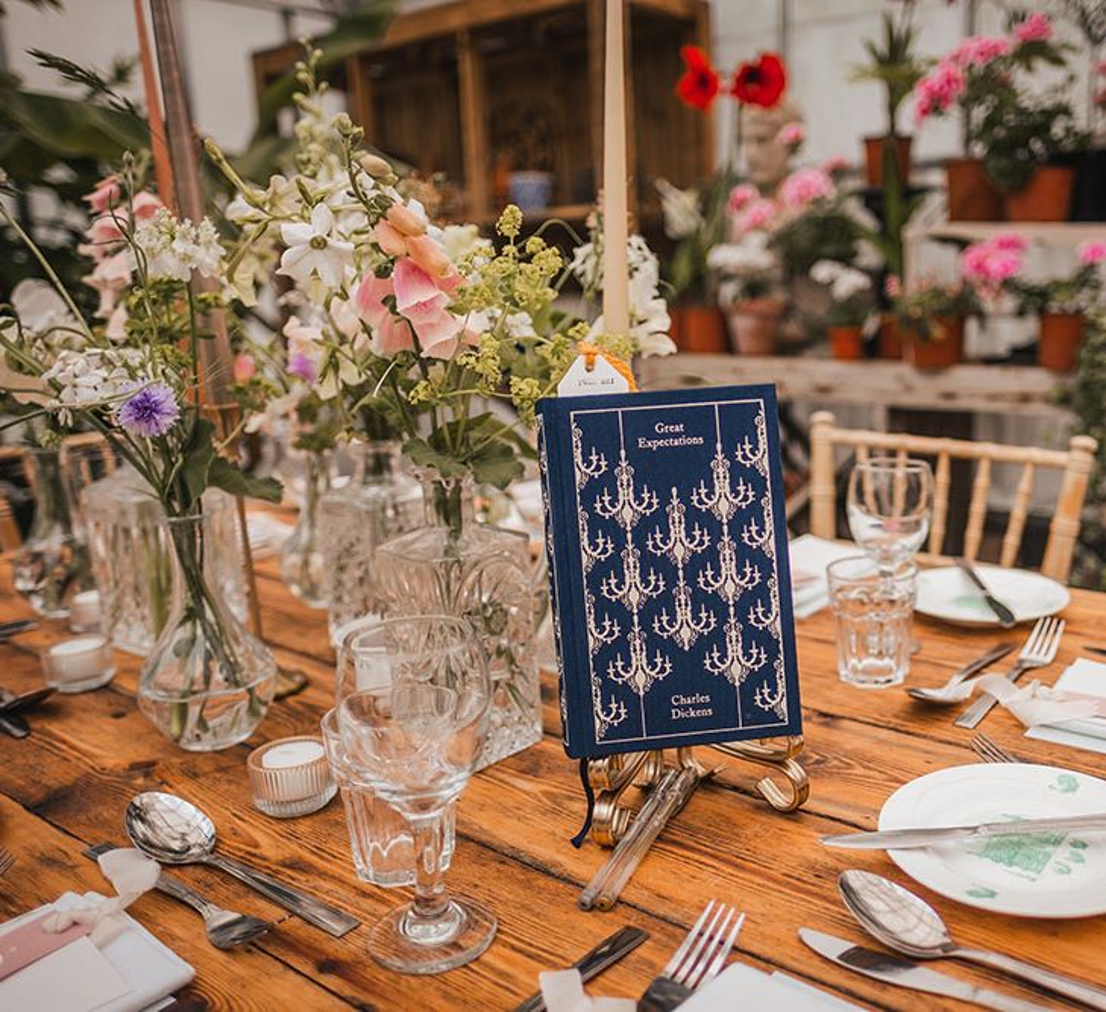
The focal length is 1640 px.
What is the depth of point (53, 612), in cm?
146.3
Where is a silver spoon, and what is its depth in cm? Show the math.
Location: (197, 845)
Endpoints: (128, 806), (349, 930)
Size in the image = sqrt((349 - 128)**2 + (930 - 806)**2) = 253 px
True size ~ 15.1 cm
Distance = focal length * true size / size in the image = 1640 * 15.1 / 253 = 97.9 cm
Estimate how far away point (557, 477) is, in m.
0.95
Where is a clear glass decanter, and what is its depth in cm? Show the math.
Location: (474, 597)
Endpoints: (422, 475), (534, 742)
Size in the image = sqrt((534 - 422)**2 + (742 - 475)**2) = 290 px
True size ~ 19.1 cm
Distance = focal length * true size / size in the image = 1640 * 19.1 / 290 = 108.0 cm
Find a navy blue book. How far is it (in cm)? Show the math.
Location: (669, 568)
Endpoints: (654, 395), (684, 744)
Size in the image = sqrt((684 - 654)**2 + (744 - 395)**2) = 350 px
True size ~ 20.7 cm
Distance = focal length * true size / size in the image = 1640 * 20.7 / 350 = 97.0 cm
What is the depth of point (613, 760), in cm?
98.4
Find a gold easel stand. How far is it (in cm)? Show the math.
Location: (653, 770)
Endpoints: (595, 794), (800, 763)
Size in the image = sqrt((800 - 595)**2 + (794 - 763)**2) = 207 px
True size ~ 12.5 cm
Distance = focal length * true size / size in the image = 1640 * 12.5 / 207 = 99.0 cm
